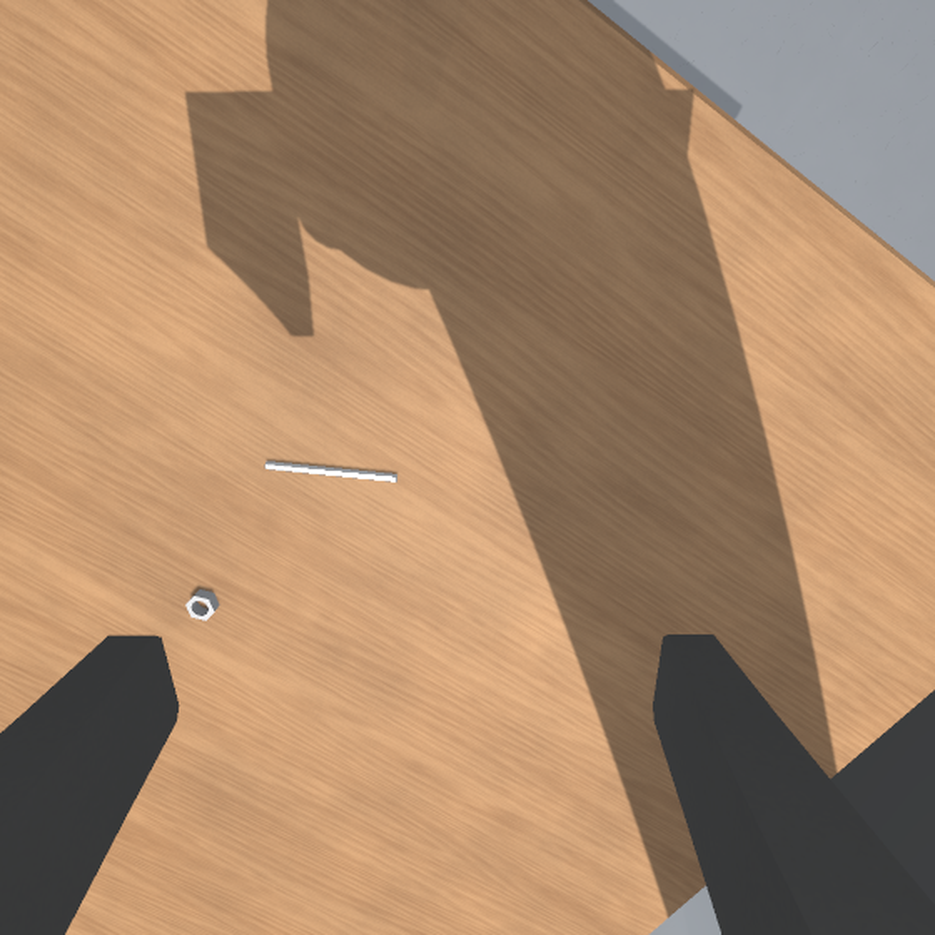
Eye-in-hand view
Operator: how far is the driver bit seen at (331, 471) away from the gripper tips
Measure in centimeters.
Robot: Approx. 12.7 centimeters
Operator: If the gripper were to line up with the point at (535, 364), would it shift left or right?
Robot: Right
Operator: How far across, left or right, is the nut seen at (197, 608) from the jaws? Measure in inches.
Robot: 3.8 inches left
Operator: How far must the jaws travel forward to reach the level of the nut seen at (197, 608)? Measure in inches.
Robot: Approx. 4.6 inches
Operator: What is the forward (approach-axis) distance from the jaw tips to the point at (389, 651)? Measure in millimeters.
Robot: Approx. 115 millimeters
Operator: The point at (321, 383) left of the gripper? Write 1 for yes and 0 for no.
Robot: 1
